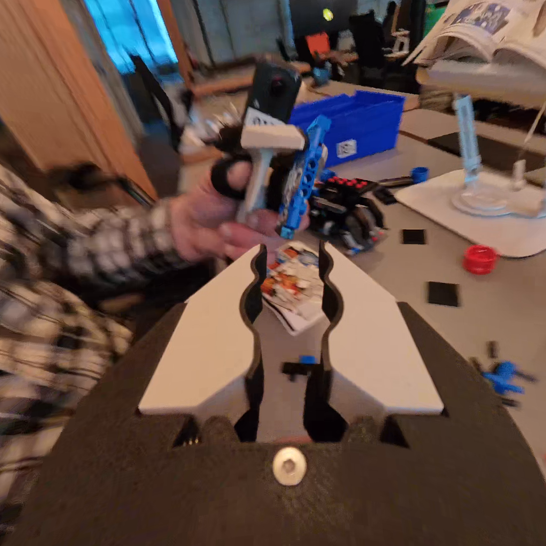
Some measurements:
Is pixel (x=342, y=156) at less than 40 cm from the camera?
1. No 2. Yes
1. No

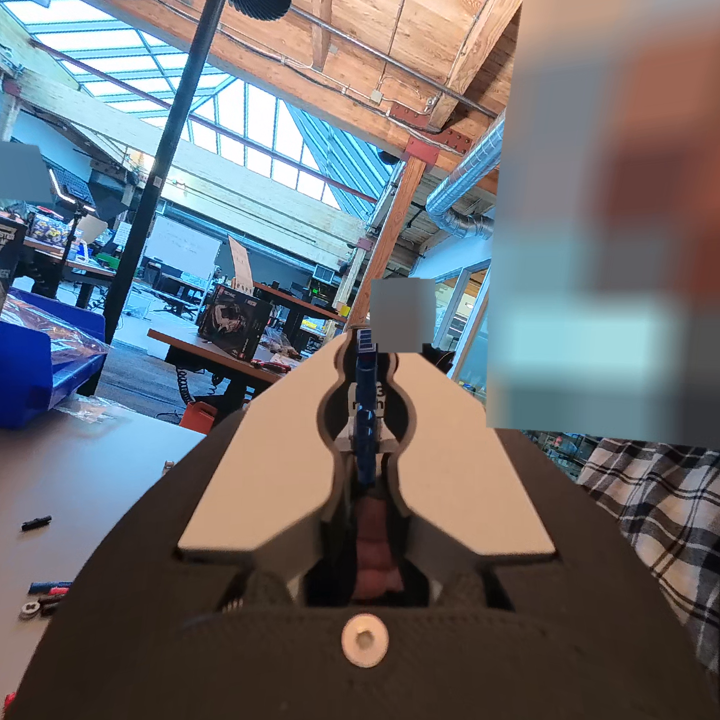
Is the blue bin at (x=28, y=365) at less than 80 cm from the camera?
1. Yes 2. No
1. Yes

